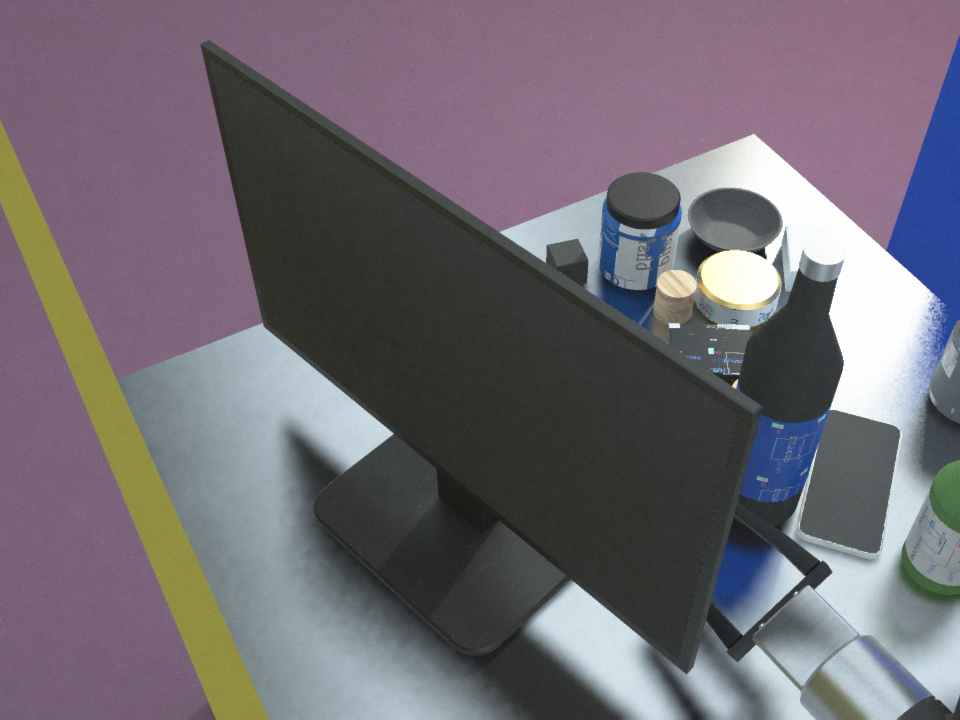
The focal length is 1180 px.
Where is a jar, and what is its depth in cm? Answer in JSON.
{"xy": [639, 230], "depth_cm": 116.8}
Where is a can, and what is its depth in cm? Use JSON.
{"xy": [737, 288], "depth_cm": 118.3}
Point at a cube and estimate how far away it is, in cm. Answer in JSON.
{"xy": [569, 260], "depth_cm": 121.4}
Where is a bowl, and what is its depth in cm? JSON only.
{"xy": [735, 220], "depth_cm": 129.5}
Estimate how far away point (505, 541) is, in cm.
102.2
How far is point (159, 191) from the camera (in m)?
2.422
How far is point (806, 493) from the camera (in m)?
1.052
